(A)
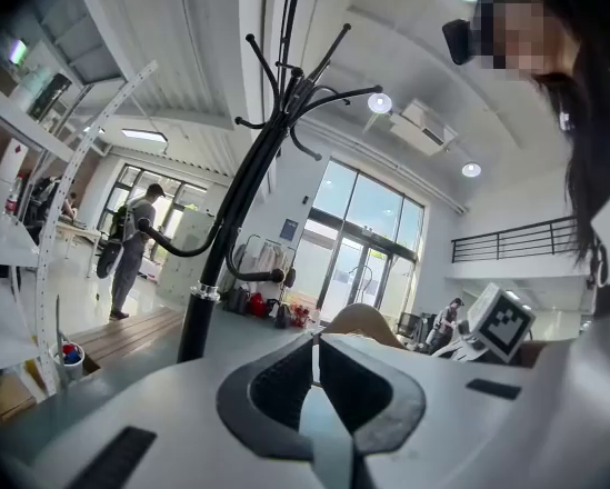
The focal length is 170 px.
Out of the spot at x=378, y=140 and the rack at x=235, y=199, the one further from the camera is the spot at x=378, y=140.
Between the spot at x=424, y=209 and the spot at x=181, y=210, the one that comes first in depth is the spot at x=181, y=210.
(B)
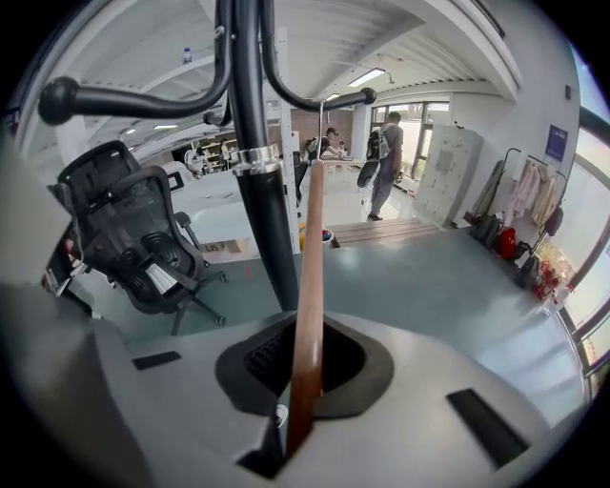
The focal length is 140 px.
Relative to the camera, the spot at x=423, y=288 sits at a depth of 1.02 metres.
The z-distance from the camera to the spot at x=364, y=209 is 2.66 metres.
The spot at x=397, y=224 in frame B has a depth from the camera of 2.03 metres.
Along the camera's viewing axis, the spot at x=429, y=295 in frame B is 0.96 metres out.
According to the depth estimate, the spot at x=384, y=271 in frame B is 1.21 metres from the camera.
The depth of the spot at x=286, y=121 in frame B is 0.70 metres.
